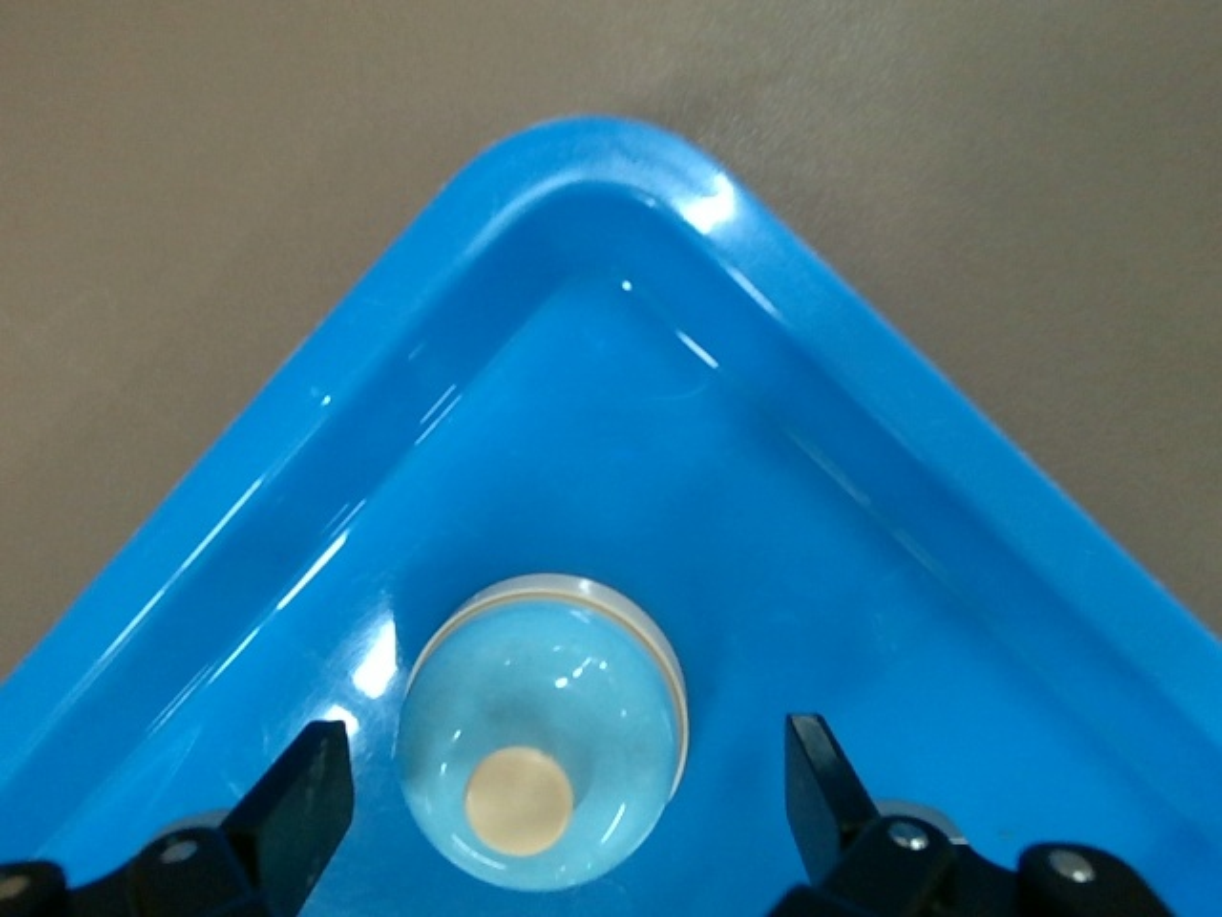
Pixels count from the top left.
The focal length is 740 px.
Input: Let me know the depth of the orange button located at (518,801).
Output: About 13.2 cm.
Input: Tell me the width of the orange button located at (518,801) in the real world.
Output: About 1.9 cm.
